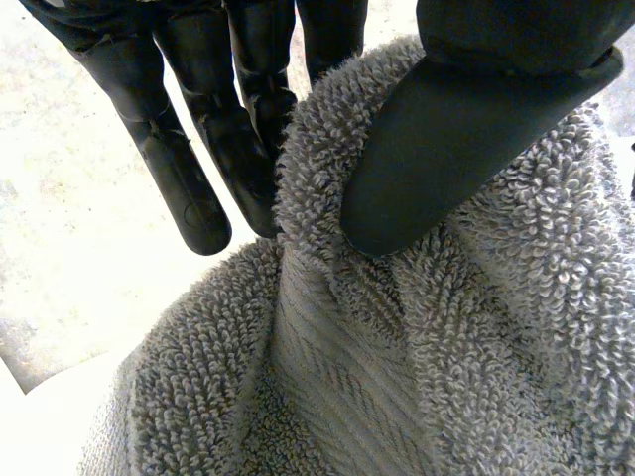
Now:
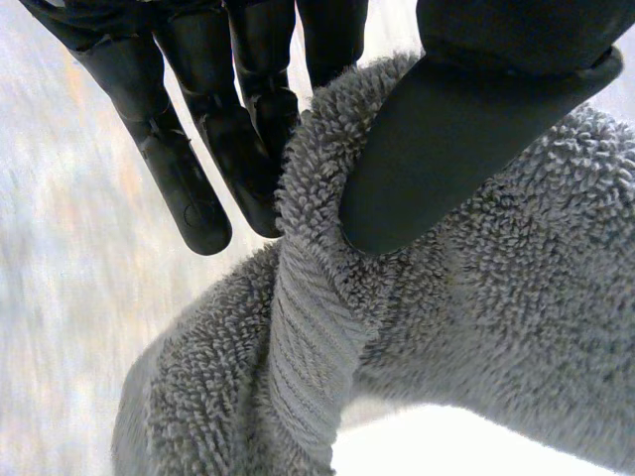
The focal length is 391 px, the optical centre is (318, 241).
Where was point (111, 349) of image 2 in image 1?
[87, 210]
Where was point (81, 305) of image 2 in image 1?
[49, 173]
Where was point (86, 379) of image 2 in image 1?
[71, 237]
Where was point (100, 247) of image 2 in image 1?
[53, 116]
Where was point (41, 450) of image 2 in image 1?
[47, 296]
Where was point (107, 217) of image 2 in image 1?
[52, 86]
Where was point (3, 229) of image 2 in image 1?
out of view
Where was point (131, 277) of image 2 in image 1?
[90, 143]
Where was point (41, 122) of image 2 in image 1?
out of view
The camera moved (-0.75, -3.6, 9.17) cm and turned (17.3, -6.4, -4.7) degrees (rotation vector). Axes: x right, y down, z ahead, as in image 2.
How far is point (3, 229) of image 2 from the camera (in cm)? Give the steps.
In image 1: out of view, so can't triangulate
Estimated depth ≈ 50.7 cm
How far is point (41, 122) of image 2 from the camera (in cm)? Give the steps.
In image 1: out of view, so can't triangulate
Estimated depth ≈ 52.8 cm
